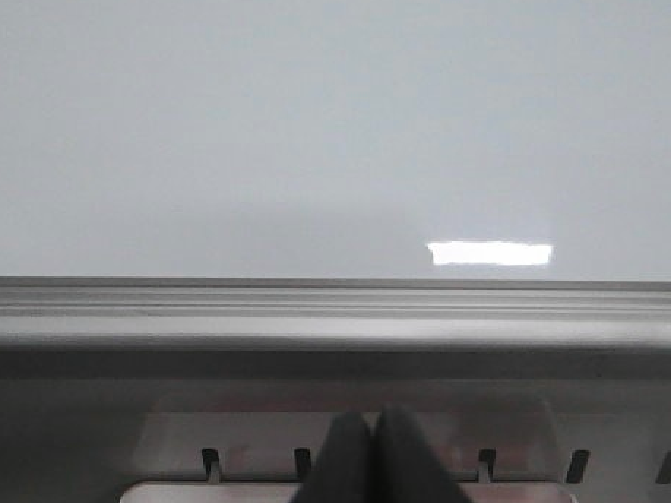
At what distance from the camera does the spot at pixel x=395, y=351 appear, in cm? 20.7 cm
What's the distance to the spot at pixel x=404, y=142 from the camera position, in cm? 20.7 cm
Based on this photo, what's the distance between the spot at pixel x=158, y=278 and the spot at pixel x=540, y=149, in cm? 11.7 cm
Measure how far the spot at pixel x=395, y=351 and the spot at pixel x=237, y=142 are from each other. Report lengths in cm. 7.6 cm
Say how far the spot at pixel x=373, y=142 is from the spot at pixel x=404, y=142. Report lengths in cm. 0.9 cm
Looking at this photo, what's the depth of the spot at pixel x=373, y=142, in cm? 20.8 cm
